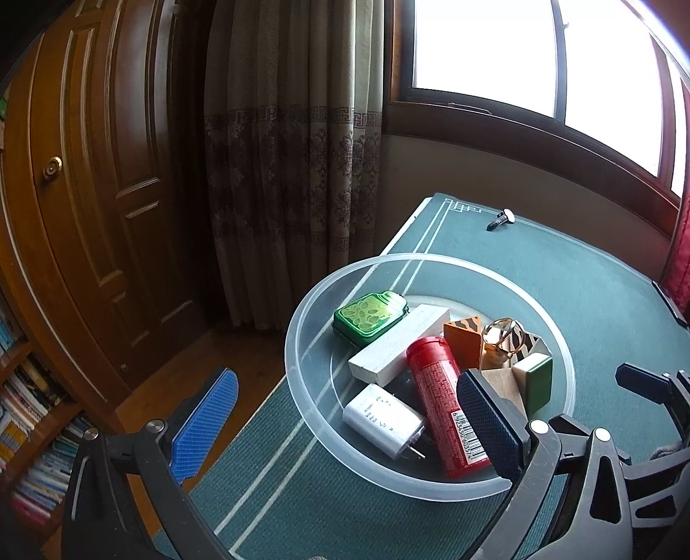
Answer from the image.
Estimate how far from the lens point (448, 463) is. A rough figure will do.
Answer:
11cm
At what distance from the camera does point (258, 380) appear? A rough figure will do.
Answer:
99cm
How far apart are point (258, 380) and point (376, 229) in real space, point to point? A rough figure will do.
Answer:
75cm
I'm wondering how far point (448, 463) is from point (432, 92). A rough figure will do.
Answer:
94cm
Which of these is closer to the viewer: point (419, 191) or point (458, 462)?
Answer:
Point (458, 462)
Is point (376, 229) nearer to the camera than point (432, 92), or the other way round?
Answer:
Point (432, 92)
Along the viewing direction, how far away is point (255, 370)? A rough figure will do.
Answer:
103cm
